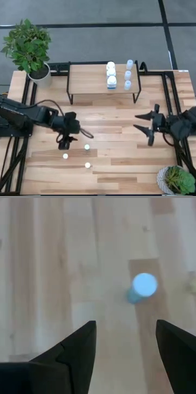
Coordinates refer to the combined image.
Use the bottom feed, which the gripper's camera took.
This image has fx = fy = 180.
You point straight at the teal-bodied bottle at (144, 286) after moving 3 centimetres right and 0 centimetres up.
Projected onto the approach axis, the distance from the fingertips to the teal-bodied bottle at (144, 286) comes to 9 centimetres.
